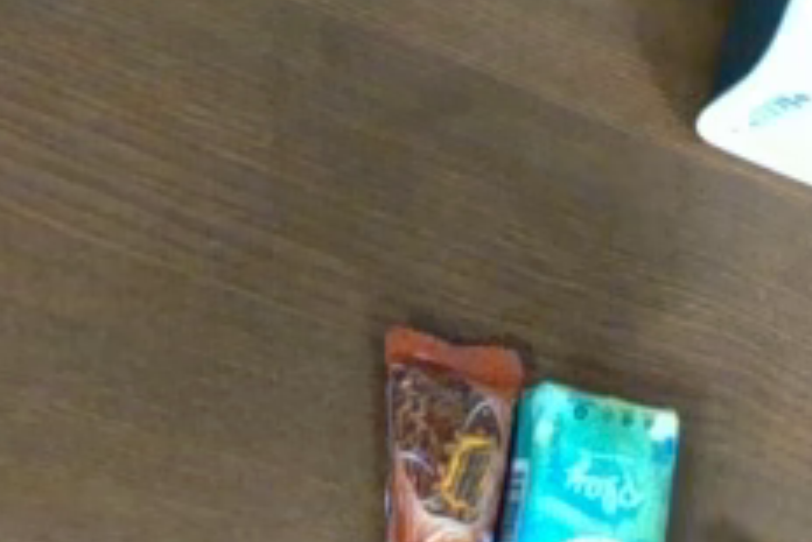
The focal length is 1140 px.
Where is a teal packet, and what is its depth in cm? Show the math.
Pixel: (600, 445)
Endpoints: (507, 494), (667, 514)
Size in pixels = √((667 − 507)² + (514 − 494)²) = 161 px
Real size ≈ 5.6 cm
Depth = focal length × real size / size in pixels = 1140 × 5.6 / 161 = 39.7 cm
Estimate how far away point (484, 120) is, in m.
0.418
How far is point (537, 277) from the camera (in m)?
0.418
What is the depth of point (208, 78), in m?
0.389
